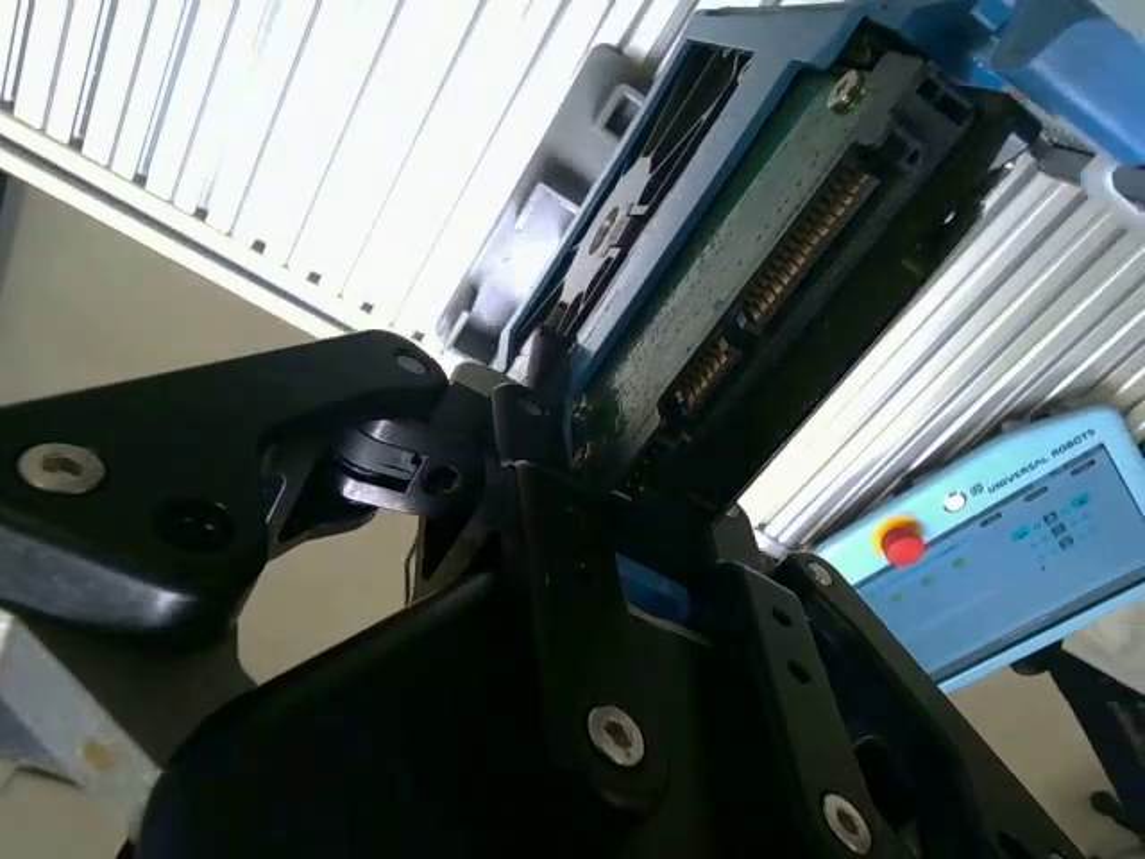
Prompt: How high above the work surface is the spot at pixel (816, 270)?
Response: Measured up from the work surface, the spot at pixel (816, 270) is at 14.8 inches.

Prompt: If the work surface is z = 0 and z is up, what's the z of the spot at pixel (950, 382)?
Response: Relative to the work surface, the height of the spot at pixel (950, 382) is 0.0 inches.

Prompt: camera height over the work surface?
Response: The camera is 18.5 inches above the work surface.

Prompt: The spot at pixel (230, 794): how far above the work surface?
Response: Measured up from the work surface, the spot at pixel (230, 794) is at 17.3 inches.

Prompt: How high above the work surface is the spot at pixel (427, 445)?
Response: The spot at pixel (427, 445) is 15.1 inches above the work surface.

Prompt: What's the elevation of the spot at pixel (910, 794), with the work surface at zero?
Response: Measured up from the work surface, the spot at pixel (910, 794) is at 16.4 inches.

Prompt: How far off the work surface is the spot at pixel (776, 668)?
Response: The spot at pixel (776, 668) is 16.2 inches above the work surface.

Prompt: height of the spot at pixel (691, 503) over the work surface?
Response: The spot at pixel (691, 503) is 15.0 inches above the work surface.

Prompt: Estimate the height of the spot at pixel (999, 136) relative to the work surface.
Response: Relative to the work surface, the height of the spot at pixel (999, 136) is 14.8 inches.

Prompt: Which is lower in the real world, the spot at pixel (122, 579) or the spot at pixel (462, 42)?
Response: The one that's lower is the spot at pixel (462, 42).

